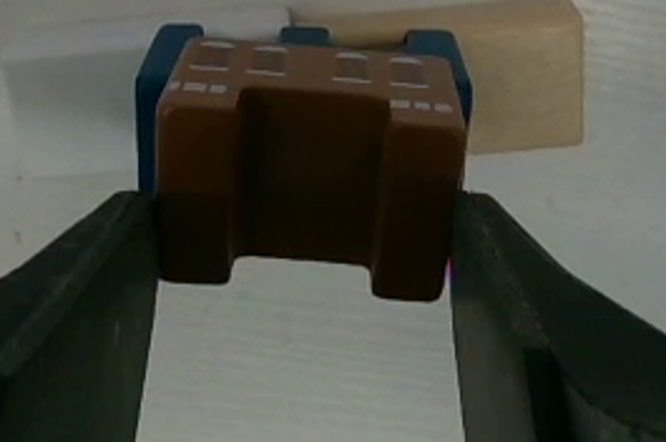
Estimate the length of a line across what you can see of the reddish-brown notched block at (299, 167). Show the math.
Physical size: about 3.5 cm
Opposite edges: (292, 259), (309, 43)
Apparent size = sqrt((309 - 292)^2 + (259 - 43)^2) = 217 px
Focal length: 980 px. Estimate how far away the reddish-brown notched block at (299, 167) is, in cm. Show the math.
Depth = focal length * physical size / apparent size = 980 * 3.5 / 217 = 15.8 cm
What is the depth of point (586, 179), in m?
0.24
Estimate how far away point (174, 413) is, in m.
0.26
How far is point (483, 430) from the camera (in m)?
0.10
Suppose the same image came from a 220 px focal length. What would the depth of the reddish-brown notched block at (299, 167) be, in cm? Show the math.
Depth = focal length * physical size / apparent size = 220 * 3.5 / 217 = 3.5 cm
